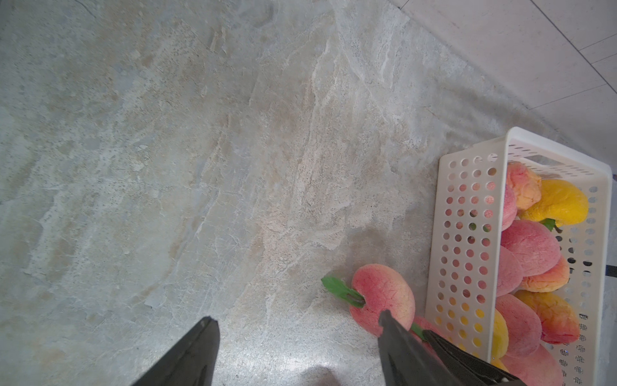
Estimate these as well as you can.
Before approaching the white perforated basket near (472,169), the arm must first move 20.5 centimeters right and 0.2 centimeters up.
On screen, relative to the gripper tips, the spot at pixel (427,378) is lower.
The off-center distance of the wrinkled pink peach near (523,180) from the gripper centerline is 29.6 centimeters right.
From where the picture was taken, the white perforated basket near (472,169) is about 25.8 centimeters away.
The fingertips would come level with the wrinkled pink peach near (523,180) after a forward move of 20.4 centimeters.
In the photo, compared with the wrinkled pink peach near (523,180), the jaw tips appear lower.
